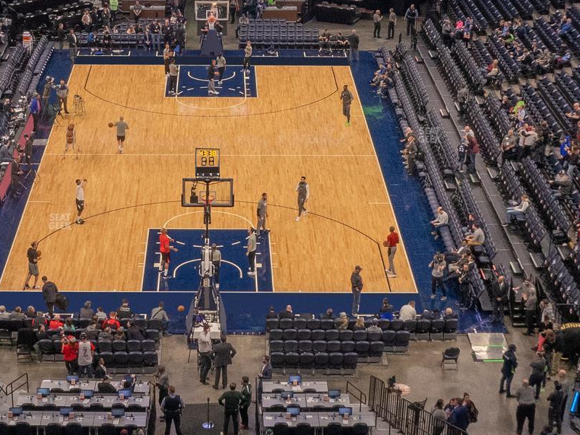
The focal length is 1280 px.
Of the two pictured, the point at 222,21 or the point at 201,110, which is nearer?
the point at 201,110

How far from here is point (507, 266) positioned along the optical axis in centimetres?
2987

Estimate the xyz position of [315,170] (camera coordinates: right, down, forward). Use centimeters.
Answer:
(71, -134, 3639)

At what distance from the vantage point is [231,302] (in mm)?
29300

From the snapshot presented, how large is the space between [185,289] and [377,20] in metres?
20.5

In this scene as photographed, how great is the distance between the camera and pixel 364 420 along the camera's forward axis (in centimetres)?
2406

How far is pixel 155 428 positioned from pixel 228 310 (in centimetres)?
566

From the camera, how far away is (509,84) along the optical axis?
3933 cm

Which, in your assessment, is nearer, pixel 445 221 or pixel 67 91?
pixel 445 221

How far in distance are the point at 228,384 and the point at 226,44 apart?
24.0 metres

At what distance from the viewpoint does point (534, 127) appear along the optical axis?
35.5m

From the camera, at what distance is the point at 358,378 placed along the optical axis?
86.4 feet

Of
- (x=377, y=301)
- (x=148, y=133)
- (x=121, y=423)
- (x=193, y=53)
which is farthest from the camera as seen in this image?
(x=193, y=53)

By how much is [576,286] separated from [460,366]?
3.48m

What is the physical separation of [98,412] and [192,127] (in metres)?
17.4

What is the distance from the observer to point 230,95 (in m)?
42.2

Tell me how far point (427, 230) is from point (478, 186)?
7.08ft

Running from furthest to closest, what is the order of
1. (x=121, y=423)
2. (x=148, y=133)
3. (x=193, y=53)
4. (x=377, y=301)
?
1. (x=193, y=53)
2. (x=148, y=133)
3. (x=377, y=301)
4. (x=121, y=423)

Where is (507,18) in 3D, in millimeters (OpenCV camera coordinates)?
(7468, -6839, 44118)

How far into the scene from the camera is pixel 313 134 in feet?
128

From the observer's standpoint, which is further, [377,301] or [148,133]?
[148,133]

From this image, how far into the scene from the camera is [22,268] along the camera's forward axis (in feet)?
100

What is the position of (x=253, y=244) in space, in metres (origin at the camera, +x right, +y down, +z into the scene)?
(-0.89, 0.65, 31.15)
